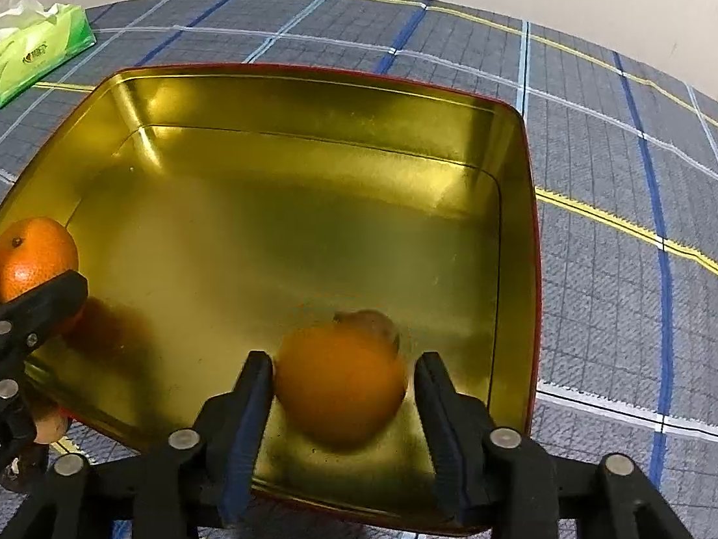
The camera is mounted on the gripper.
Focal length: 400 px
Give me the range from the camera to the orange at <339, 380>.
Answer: 4.1 inches
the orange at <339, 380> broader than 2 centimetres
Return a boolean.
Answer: true
